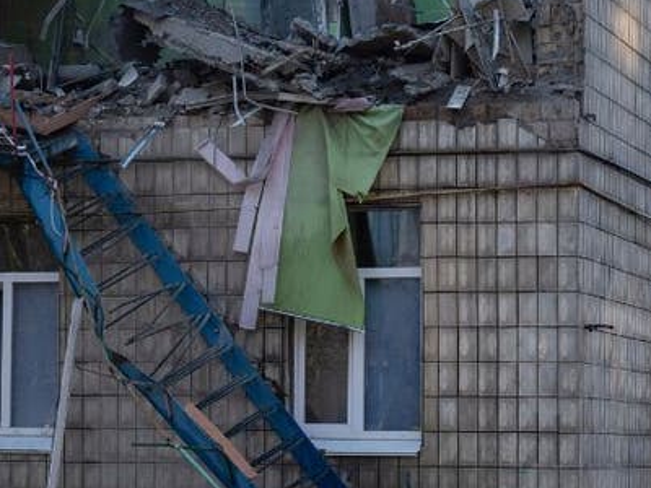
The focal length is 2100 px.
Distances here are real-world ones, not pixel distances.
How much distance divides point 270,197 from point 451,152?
1225 millimetres

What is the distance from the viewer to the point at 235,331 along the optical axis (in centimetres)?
1410

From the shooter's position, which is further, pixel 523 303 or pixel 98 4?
pixel 98 4

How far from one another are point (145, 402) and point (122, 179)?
60.5 inches

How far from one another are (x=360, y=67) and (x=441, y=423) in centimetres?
251

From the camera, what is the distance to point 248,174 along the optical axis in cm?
1400

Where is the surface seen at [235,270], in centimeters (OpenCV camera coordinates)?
(-61, 18, 1412)

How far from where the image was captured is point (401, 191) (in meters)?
13.9

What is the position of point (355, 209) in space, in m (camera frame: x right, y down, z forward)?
(0.20, -0.24, 14.18)

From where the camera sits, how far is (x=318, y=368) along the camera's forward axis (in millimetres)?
14180

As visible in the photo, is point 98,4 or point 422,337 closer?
point 422,337

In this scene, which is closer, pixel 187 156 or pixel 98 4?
pixel 187 156

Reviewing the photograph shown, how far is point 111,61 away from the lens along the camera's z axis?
1613cm

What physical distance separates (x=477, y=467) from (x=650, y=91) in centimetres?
396

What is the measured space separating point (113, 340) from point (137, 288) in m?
0.39

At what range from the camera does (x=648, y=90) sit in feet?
53.4

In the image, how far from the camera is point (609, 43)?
49.3 ft

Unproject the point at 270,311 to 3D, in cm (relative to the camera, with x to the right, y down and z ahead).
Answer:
(-36, 45, 1400)

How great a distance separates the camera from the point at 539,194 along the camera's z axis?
13786 mm

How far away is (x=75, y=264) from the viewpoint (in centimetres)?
1377

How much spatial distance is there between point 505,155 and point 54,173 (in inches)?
118
